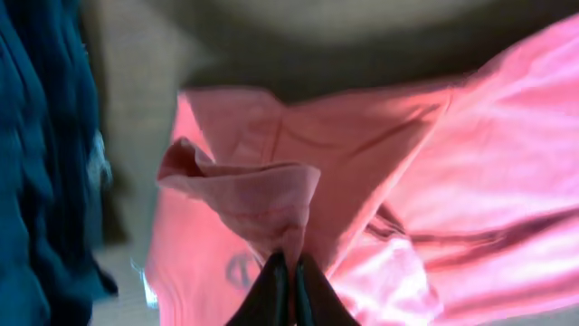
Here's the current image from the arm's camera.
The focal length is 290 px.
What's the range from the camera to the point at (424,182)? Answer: about 0.280 m
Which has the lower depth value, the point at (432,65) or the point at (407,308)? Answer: the point at (432,65)
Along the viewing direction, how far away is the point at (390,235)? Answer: about 0.282 m
